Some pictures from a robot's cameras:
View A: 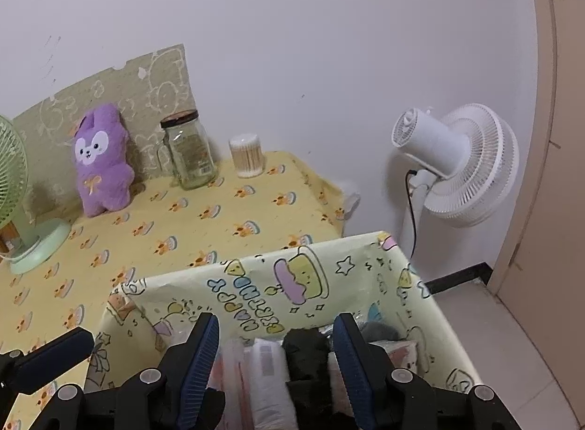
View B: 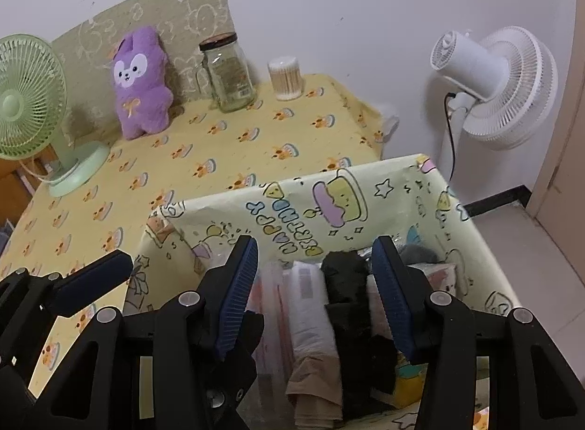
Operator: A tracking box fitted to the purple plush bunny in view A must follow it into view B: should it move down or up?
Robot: up
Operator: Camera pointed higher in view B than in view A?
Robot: no
